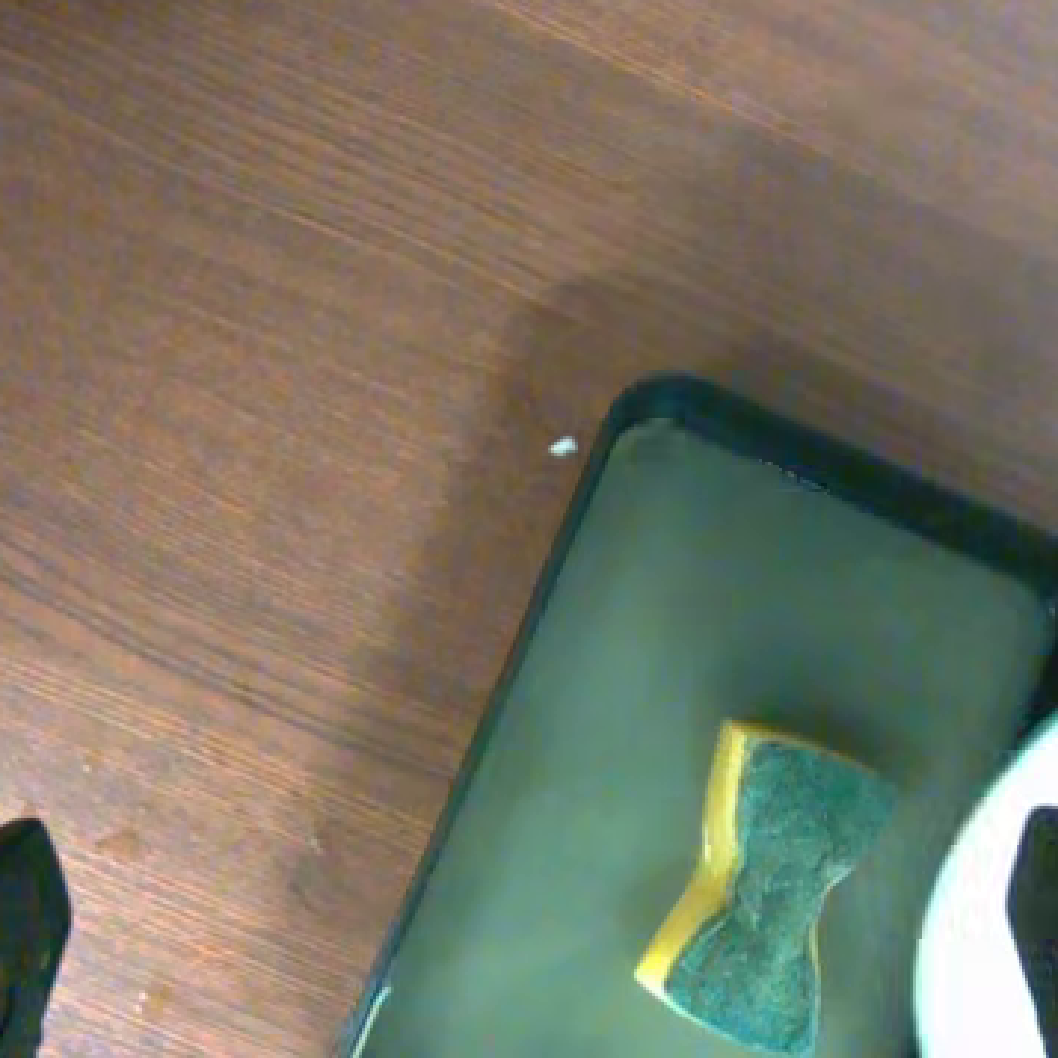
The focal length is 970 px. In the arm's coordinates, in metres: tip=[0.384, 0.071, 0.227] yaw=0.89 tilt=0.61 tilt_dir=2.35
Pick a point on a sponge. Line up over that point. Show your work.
Sponge: pixel (766, 893)
Spot straight below the gripper: (487, 729)
Error right in the image ≈ 0.050 m
Error up in the image ≈ -0.022 m
Image right, in the arm's axes = (cos(yaw), sin(yaw)) = (cos(0.89), sin(0.89)) = (0.629, 0.777)
Image up, in the arm's axes = (-sin(yaw), cos(yaw)) = (-0.777, 0.629)
Move = error right × image right + error up × image up = 0.050 × (0.629, 0.777) + (-0.022) × (-0.777, 0.629) = (0.049, 0.025) m
Goal = tip + move = (0.384, 0.071) + (0.049, 0.025) = (0.433, 0.096) m
Distance to move = √(0.049² + 0.025²) = 0.055 m
Lined up before the move (within 0.02 m)? 0.055 ≥ 0.02, so no
